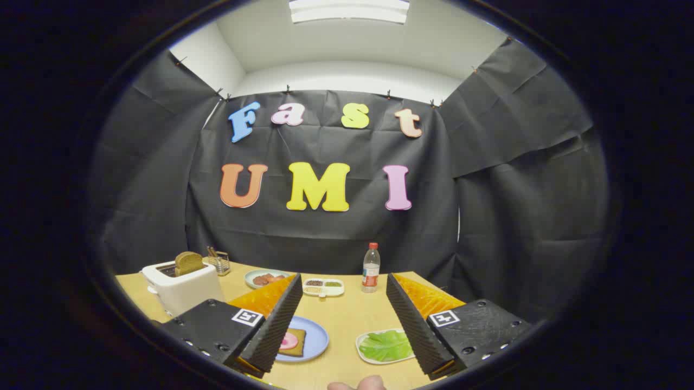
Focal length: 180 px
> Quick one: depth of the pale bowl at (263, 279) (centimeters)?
About 60.6 cm from the camera.
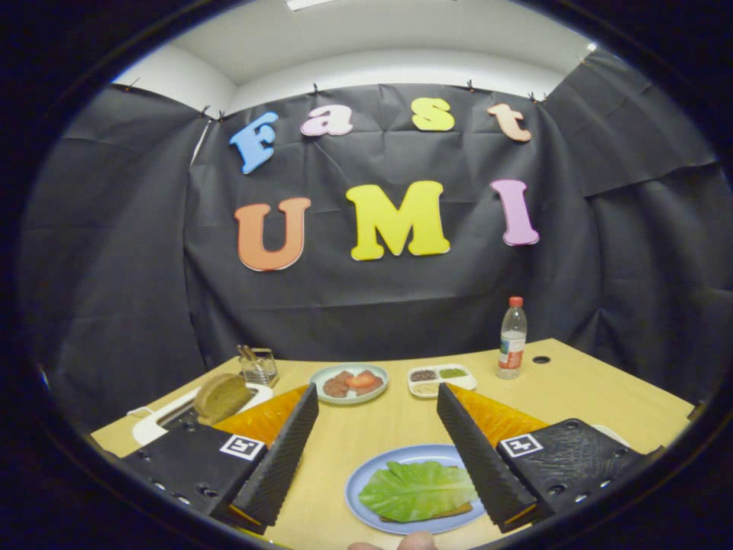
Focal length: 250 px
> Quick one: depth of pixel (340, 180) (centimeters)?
About 89.6 cm from the camera.
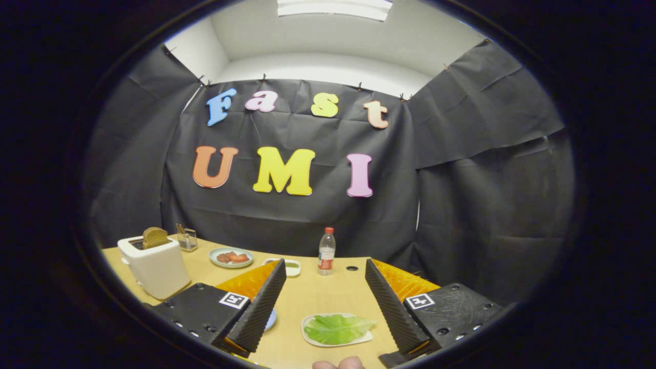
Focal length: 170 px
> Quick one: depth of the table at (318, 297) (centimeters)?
About 41.0 cm from the camera.
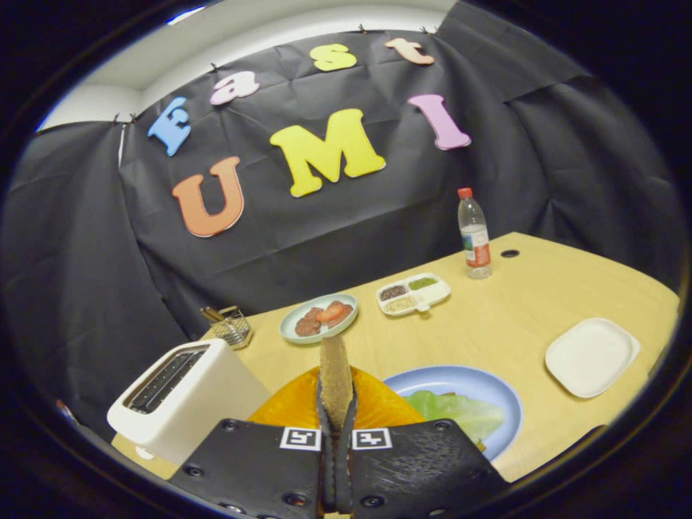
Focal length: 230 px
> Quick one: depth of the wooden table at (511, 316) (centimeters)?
About 32.4 cm from the camera.
